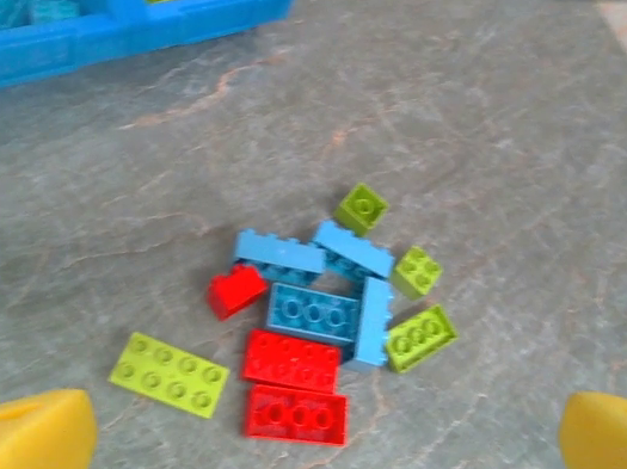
Suppose the camera faces due south. Is the eight-stud yellow-green brick at x=171, y=371 on the west or east side of the loose legos?
East.
With x counting up from the image's left edge, would assigning the loose legos's x to the eight-stud yellow-green brick at x=171, y=371 by mistake give an x that is too small or too large?
Too large.
In a top-to-bottom list of what's in the photo, would the light blue brick at x=282, y=257 be placed ahead of the eight-stud yellow-green brick at x=171, y=371?
Yes.
Scanning upward from the bottom edge of the image, which of the eight-stud yellow-green brick at x=171, y=371 or the light blue brick at x=282, y=257 do you hit last?
The light blue brick.
